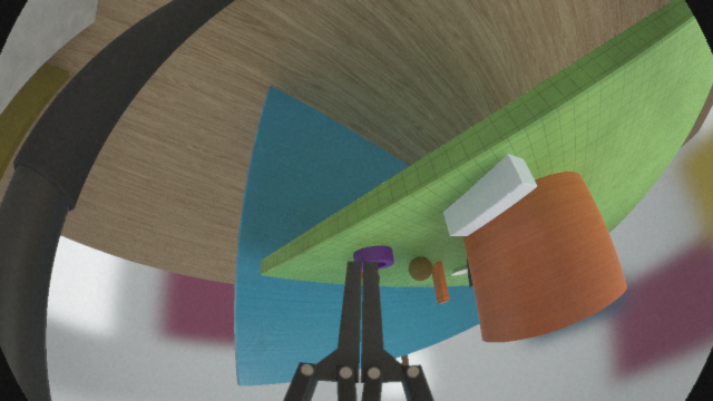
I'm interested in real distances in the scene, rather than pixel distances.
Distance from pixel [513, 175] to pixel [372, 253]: 191 mm
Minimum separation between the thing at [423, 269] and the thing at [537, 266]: 65 mm
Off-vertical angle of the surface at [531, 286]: 2°
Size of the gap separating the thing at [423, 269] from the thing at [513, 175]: 137 mm
